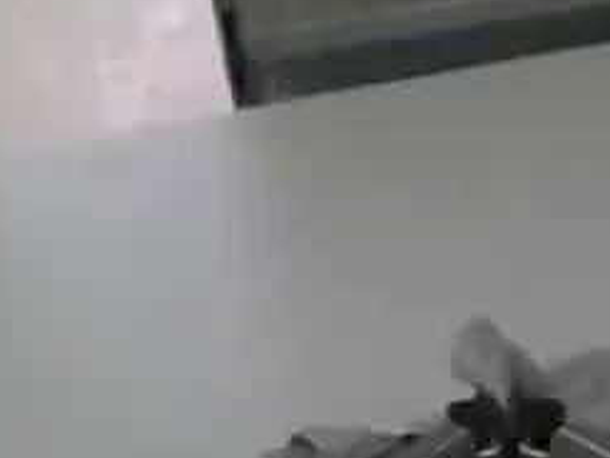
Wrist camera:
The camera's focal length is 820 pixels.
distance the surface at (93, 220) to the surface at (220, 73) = 129.3 cm.
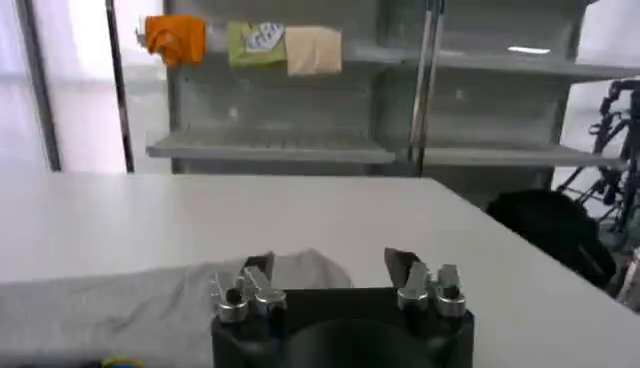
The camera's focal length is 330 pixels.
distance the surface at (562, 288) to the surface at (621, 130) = 179.6 cm.
